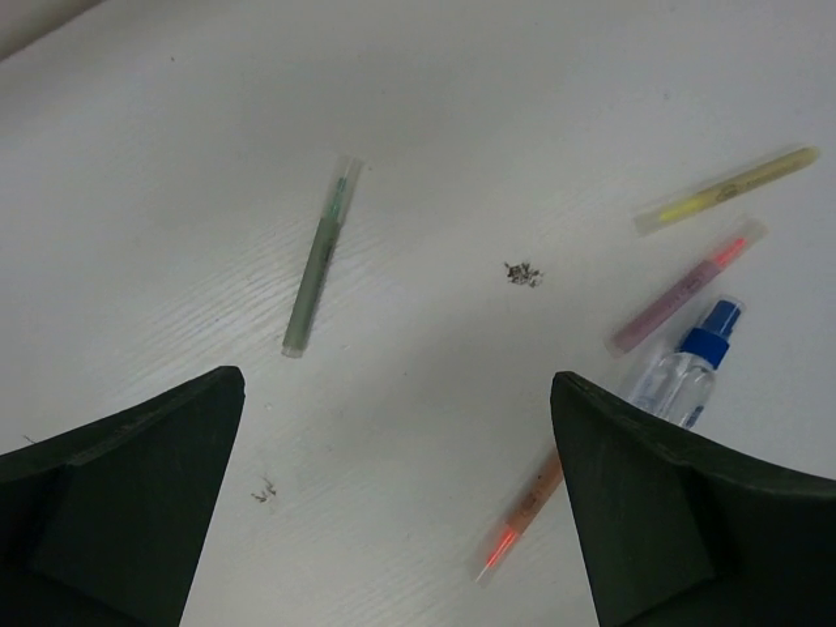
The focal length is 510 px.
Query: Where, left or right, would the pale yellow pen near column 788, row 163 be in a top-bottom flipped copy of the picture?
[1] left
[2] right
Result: [2] right
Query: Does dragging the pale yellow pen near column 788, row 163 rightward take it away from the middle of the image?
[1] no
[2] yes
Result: [2] yes
